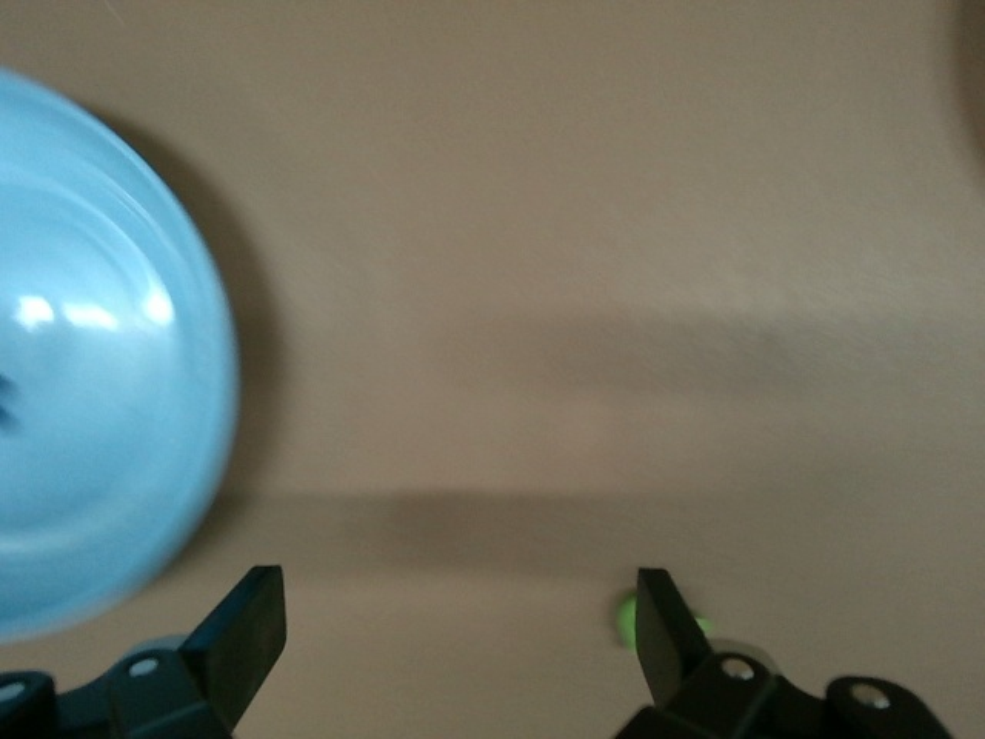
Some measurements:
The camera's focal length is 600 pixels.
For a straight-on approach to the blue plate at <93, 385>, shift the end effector 6 inches to the left and 2 inches up.
